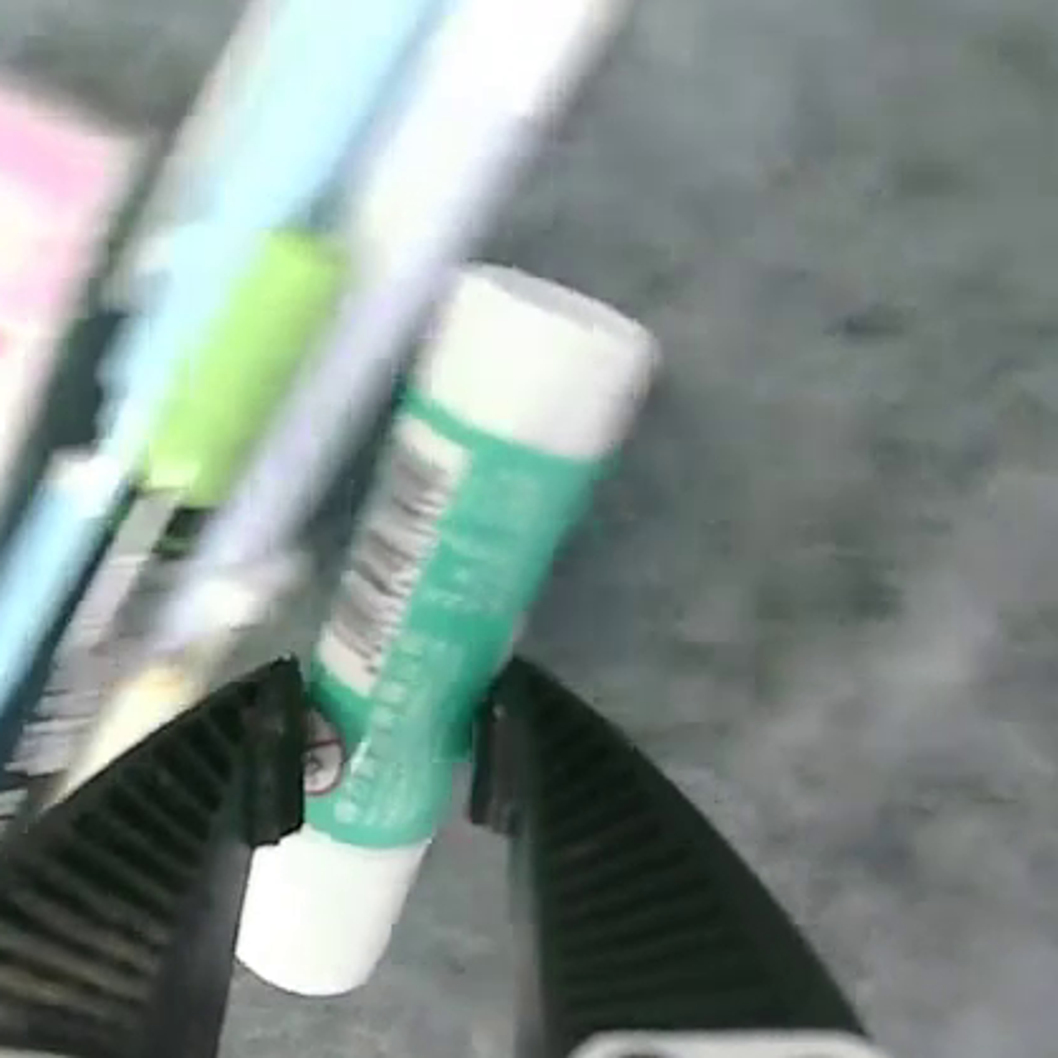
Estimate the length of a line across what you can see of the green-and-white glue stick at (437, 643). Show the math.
Real span: about 1.9 cm
Edge pixels: (334, 595), (498, 672)
Span in pixels = sqrt((498 - 334)^2 + (672 - 595)^2) = 181 px
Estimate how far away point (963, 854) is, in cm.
13.7
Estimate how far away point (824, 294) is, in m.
0.114
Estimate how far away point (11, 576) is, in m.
0.118
